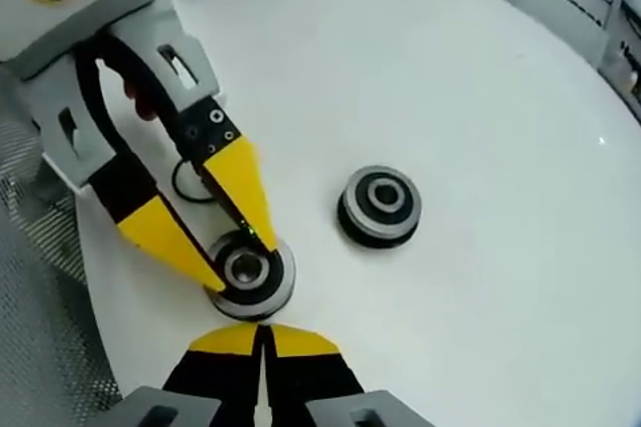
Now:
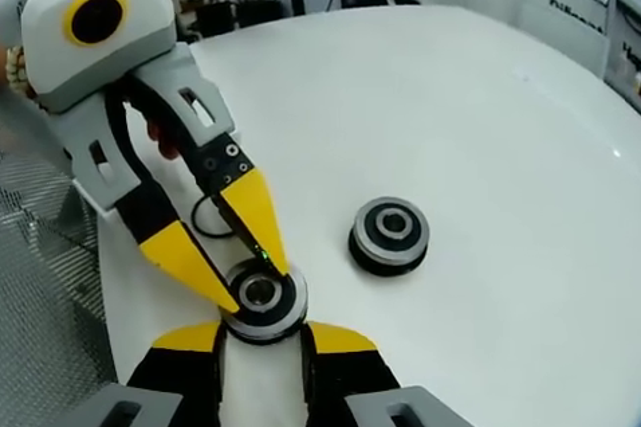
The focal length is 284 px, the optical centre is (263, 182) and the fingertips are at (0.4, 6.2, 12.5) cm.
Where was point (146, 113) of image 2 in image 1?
[122, 72]
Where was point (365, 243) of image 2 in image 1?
[355, 214]
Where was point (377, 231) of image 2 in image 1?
[368, 202]
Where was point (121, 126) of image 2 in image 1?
[93, 91]
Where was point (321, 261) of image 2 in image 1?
[308, 228]
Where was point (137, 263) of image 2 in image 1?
[116, 239]
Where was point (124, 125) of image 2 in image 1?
[97, 88]
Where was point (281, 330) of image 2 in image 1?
[269, 308]
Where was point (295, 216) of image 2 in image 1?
[283, 180]
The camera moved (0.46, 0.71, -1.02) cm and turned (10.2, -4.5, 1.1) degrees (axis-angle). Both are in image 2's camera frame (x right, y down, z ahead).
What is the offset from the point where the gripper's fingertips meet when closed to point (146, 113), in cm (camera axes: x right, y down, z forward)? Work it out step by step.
Match in image 1: (122, 72)
Lens distortion: too large to triangulate
Depth by eye ≈ 14.4 cm
Right of the camera ≈ -6.5 cm
Down from the camera ≈ -3.8 cm
From the fingertips = (right, down, depth) - fingertips = (-6.5, -3.8, 14.4) - (0.4, 6.2, 12.5) = (-6.9, -10.0, 1.9) cm
Is that point where the fingertips would close? no
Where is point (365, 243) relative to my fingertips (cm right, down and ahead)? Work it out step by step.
Match in image 1: (355, 214)
Lens distortion: too large to triangulate
Depth by eye ≈ 13.1 cm
Right of the camera ≈ 5.0 cm
Down from the camera ≈ 3.0 cm
From the fingertips = (right, down, depth) - fingertips = (5.0, 3.0, 13.1) - (0.4, 6.2, 12.5) = (4.6, -3.2, 0.6) cm
Is that point where the fingertips would close? no
